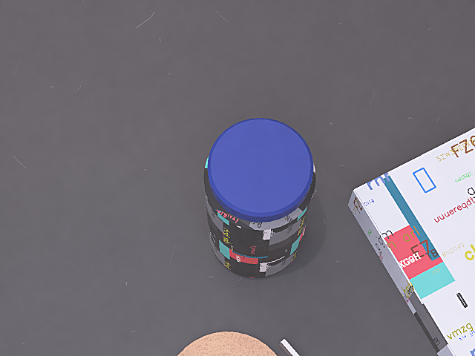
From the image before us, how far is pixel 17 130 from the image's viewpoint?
0.739 meters

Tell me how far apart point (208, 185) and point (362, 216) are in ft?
0.517

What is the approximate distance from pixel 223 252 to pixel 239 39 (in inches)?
7.88

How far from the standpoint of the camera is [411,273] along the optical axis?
66.3 cm

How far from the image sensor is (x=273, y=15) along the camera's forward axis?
0.776 metres

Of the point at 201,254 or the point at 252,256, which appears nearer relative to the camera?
the point at 252,256

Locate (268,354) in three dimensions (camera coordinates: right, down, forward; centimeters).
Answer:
(2.2, 12.8, 67.3)

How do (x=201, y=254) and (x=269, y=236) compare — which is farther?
(x=201, y=254)

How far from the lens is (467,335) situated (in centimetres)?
64.7

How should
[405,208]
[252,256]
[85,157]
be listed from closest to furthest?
[252,256] → [405,208] → [85,157]

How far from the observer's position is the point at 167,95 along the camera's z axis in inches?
29.53

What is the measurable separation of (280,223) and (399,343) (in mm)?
166

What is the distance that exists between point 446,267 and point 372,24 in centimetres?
22.4

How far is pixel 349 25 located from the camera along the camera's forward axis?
0.773 metres

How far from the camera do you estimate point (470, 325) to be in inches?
25.59

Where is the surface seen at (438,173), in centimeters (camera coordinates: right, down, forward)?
(14.9, -0.4, 69.0)

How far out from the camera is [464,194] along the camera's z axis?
68.4 cm
